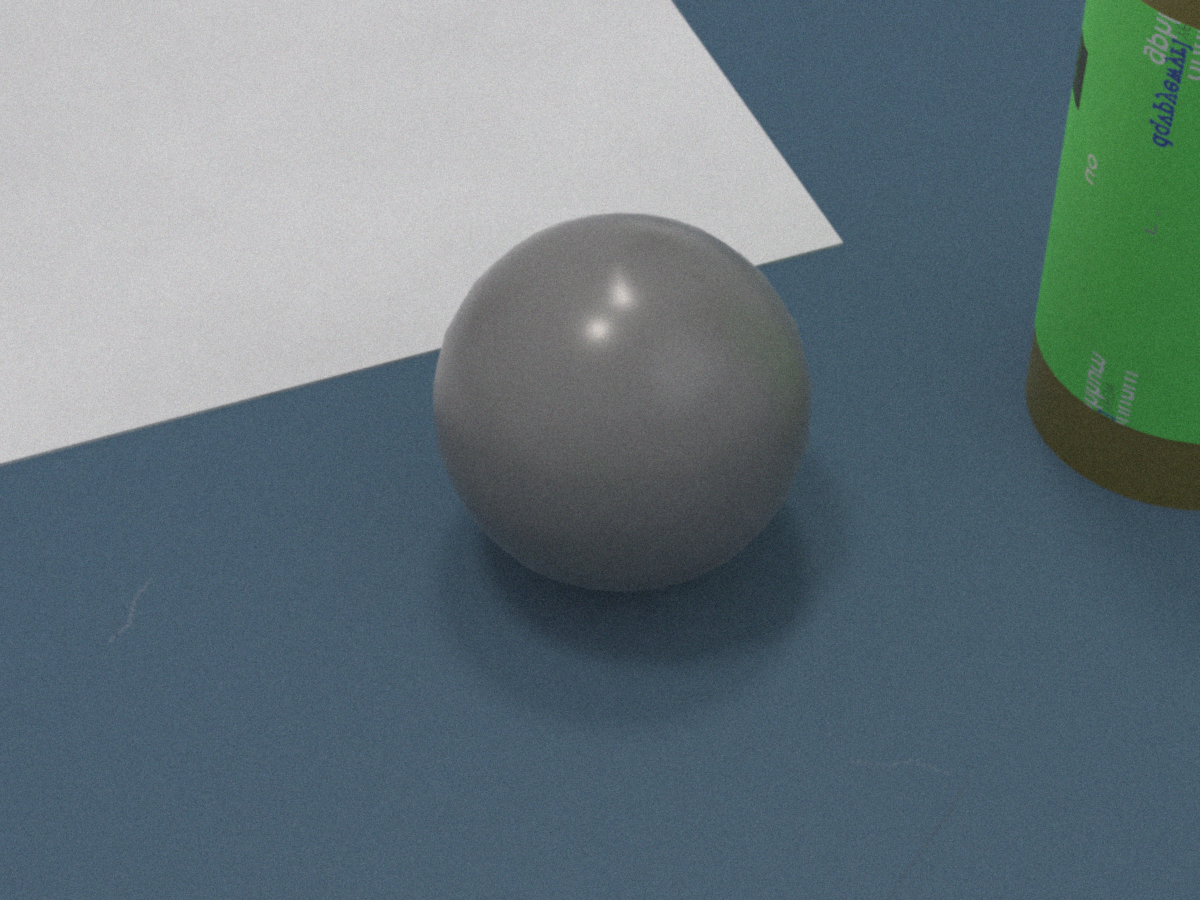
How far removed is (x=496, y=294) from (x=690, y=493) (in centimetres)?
4.0

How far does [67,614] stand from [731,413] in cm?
11.2

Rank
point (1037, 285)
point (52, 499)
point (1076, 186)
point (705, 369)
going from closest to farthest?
point (705, 369)
point (1076, 186)
point (52, 499)
point (1037, 285)

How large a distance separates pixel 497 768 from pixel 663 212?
0.129 metres

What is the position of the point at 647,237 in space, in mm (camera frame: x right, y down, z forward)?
(7, -30, 275)

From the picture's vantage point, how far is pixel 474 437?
0.894ft

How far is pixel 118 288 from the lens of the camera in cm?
35.8

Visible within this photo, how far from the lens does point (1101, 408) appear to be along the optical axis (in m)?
0.304

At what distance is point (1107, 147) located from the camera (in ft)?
0.906

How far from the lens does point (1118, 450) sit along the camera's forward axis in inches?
12.07

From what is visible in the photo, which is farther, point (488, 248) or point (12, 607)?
point (488, 248)

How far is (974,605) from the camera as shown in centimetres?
29.7

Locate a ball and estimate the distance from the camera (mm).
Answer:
(622, 402), 263 mm

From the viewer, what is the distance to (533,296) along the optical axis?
10.63 inches

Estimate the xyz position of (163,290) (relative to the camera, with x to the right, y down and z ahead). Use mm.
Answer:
(-80, -29, 357)

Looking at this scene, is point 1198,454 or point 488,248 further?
point 488,248

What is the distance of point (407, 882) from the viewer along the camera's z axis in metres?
0.267

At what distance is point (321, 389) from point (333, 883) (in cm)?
10.0
